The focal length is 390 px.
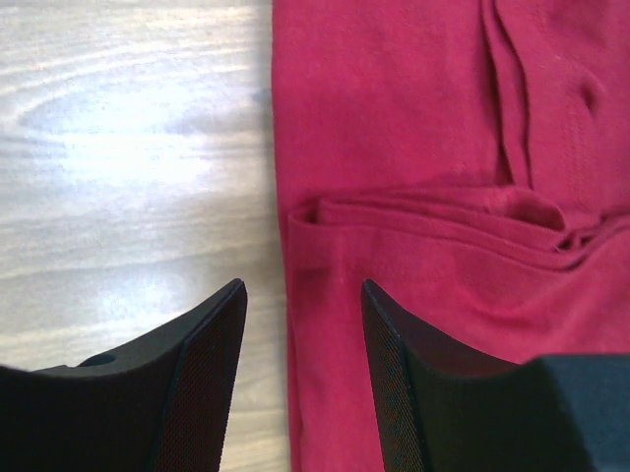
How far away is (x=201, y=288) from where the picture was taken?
186 millimetres

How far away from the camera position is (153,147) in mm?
167

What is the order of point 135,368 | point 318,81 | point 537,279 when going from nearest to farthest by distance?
point 135,368 → point 318,81 → point 537,279

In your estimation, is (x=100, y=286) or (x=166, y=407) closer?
(x=166, y=407)

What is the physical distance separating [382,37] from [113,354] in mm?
159

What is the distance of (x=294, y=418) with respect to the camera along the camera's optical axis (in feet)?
0.680

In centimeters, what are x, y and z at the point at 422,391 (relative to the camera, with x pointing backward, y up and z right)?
(-6.0, -2.4, 1.7)

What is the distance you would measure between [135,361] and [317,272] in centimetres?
11.3

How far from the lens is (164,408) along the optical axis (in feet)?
0.226

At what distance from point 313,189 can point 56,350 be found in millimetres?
143

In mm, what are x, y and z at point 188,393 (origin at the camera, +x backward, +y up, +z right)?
(-81, -32, -27)

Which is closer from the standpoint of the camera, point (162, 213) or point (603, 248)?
point (162, 213)

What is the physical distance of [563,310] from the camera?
0.678 feet

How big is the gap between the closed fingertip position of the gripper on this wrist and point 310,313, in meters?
0.041

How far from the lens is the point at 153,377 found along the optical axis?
64 millimetres

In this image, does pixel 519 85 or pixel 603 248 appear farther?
pixel 603 248

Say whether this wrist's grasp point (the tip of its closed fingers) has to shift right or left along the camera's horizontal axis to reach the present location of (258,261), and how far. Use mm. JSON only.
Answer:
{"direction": "left", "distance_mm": 23}

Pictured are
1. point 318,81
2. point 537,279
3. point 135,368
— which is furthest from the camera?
point 537,279

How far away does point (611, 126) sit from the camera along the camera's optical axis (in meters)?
0.197

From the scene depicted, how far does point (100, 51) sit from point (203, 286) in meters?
0.109

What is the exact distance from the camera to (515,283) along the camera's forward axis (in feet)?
0.626

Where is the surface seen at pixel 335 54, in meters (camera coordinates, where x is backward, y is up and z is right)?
(-0.165, 0.080, 0.007)

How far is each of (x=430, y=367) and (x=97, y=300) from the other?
16.6 cm

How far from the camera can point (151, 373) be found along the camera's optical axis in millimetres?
64

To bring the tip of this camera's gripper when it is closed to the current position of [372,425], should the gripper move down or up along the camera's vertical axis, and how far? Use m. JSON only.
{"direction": "down", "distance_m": 0.085}

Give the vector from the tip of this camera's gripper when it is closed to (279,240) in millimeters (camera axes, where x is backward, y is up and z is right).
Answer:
(-38, 17, -13)

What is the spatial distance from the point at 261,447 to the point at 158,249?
0.125 metres
